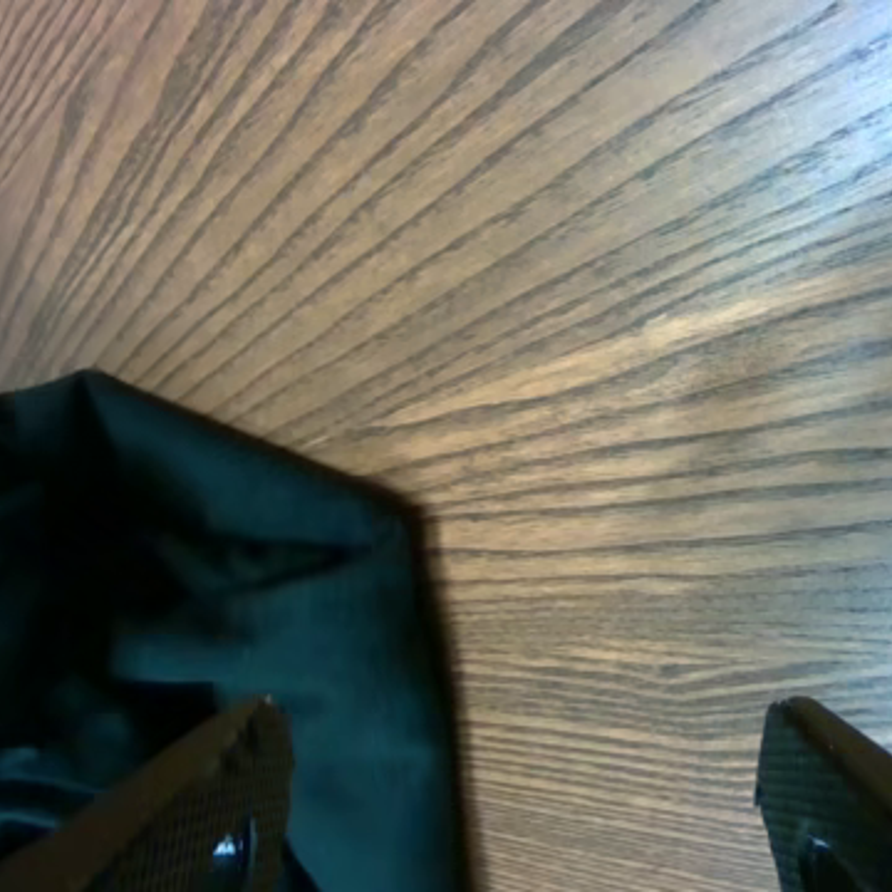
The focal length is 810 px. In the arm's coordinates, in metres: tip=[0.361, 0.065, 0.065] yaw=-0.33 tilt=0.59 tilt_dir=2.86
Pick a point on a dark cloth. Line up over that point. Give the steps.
Dark cloth: pixel (159, 578)
Going straight down, the gripper lands at: (746, 484)
Offset right in the picture ~ -0.159 m
Offset up in the picture ~ -0.067 m
Picture right, in the arm's axes = (cos(yaw), sin(yaw)) = (cos(-0.33), sin(-0.33)) = (0.946, -0.324)
Picture up, in the arm's axes = (-sin(yaw), cos(yaw)) = (0.324, 0.946)
Move = offset right * picture right + offset up * picture up = -0.159 * (0.946, -0.324) + (-0.067) * (0.324, 0.946) = (-0.172, -0.012) m
Goal = tip + move = (0.361, 0.065) + (-0.172, -0.012) = (0.189, 0.053) m
Length of the move = sqrt((-0.172)**2 + (-0.012)**2) = 0.172 m
Lined up before the move (within 0.02 m)? 0.172 >= 0.02, so no
